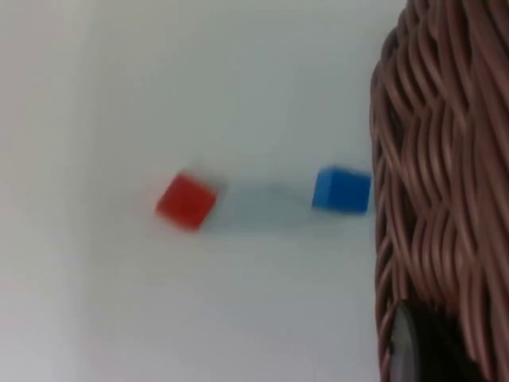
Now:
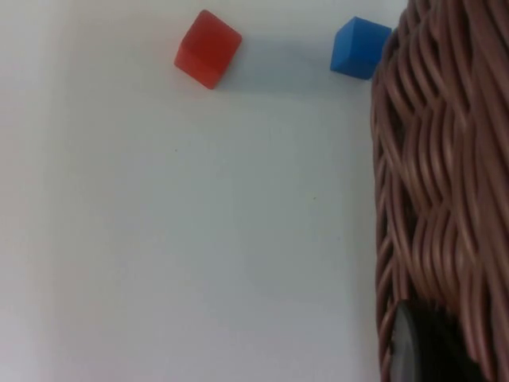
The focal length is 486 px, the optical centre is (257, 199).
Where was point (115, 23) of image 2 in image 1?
[99, 176]
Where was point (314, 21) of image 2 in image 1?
[299, 157]
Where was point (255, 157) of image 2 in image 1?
[233, 300]
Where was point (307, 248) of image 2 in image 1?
out of view
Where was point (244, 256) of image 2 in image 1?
out of view
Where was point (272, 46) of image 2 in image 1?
[255, 186]
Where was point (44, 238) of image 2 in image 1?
out of view
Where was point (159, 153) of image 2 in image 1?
[136, 303]
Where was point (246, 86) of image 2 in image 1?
[227, 228]
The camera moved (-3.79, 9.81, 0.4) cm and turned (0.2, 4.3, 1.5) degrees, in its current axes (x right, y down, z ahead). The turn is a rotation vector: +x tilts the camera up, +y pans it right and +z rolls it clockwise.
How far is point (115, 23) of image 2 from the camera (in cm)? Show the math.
In image 1: (99, 176)
Lens distortion: small
Without the rotation = (99, 176) rotated by (-0.2, -4.3, -1.5) degrees = (57, 182)
Disparity in y = 182 - 23 = 159 px
Pixels from centre = 182 - 199 = -17 px
Depth = (focal length * move down - pixels from centre * move ahead) / disparity = (486 * 9.81 - (-17) * 0.4) / 159 = (4767.66 - (-6.8)) / 159 = 4774.46 / 159 = 30.0 cm
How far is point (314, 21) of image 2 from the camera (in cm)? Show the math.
In image 1: (299, 157)
Lens distortion: small
Without the rotation = (299, 157) rotated by (-0.2, -4.3, -1.5) degrees = (261, 158)
Disparity in y = 158 - 21 = 137 px
Pixels from centre = 158 - 199 = -41 px
Depth = (focal length * move down - pixels from centre * move ahead) / disparity = (486 * 9.81 - (-41) * 0.4) / 137 = (4767.66 - (-16.4)) / 137 = 4784.06 / 137 = 34.9 cm
